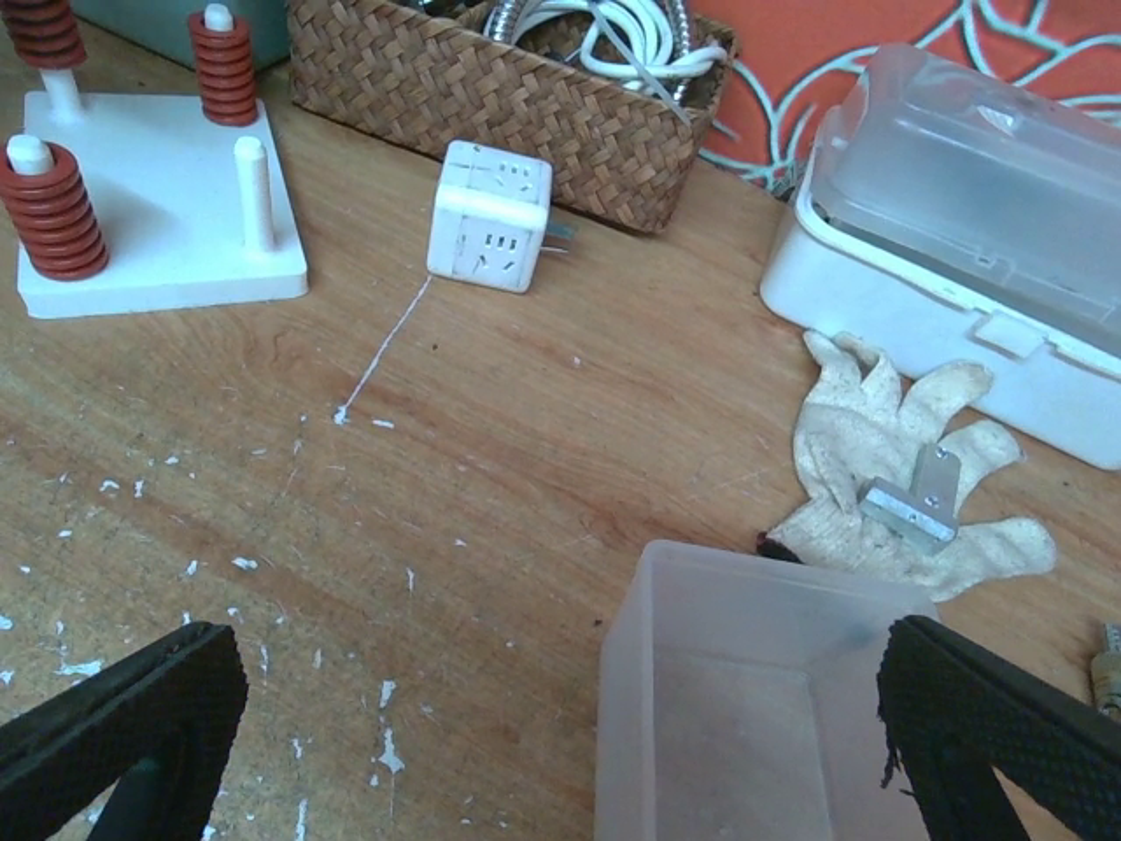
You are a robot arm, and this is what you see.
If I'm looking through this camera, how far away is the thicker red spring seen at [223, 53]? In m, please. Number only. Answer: 0.36
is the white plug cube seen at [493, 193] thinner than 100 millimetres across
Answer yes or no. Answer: yes
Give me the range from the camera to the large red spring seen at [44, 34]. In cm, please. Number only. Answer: 32
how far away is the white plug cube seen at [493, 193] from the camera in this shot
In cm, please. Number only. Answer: 34
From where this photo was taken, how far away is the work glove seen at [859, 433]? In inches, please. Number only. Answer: 15
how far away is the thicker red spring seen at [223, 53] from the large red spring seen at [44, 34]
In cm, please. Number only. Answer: 8
